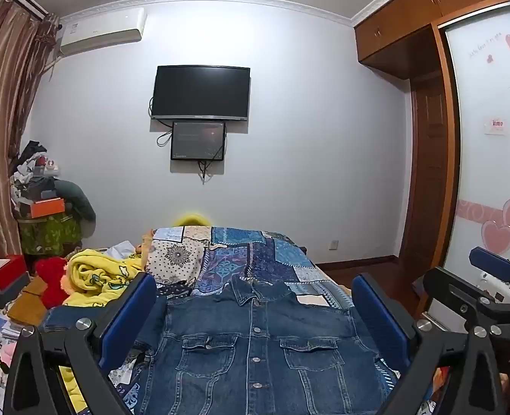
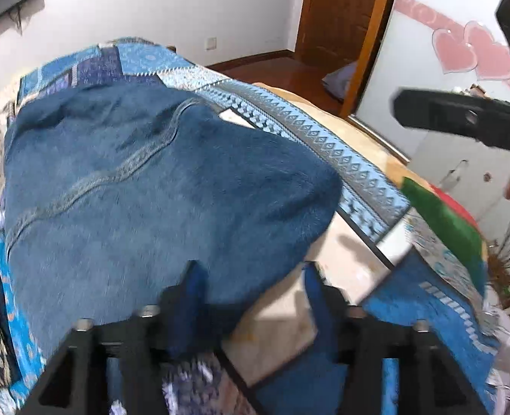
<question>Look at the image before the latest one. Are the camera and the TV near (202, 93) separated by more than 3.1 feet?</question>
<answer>Yes</answer>
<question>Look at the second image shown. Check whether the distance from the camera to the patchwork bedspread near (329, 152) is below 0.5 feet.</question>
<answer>No</answer>
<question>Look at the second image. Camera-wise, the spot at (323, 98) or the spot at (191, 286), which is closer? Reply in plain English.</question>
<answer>It's the spot at (191, 286).</answer>
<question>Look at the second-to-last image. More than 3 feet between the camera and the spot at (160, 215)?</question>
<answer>Yes</answer>
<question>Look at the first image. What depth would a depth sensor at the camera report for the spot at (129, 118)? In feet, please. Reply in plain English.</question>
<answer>Roughly 5.1 feet from the viewpoint.</answer>
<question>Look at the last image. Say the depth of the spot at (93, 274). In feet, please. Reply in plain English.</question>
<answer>It's about 0.3 feet away.</answer>
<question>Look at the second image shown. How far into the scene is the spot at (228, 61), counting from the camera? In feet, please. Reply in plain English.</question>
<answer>Roughly 5.1 feet from the viewpoint.</answer>
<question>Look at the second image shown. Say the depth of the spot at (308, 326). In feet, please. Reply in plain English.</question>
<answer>Approximately 0.5 feet.</answer>
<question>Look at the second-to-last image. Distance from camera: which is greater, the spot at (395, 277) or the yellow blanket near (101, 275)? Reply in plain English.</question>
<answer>The spot at (395, 277) is further away.</answer>
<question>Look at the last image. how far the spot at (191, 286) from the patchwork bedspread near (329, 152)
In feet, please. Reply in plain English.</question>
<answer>Best guess: 0.8 feet.</answer>
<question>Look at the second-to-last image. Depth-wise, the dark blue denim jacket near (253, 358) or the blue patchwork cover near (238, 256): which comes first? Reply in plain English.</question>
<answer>The dark blue denim jacket is nearer the lens.</answer>
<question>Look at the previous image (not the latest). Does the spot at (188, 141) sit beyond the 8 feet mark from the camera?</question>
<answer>No</answer>
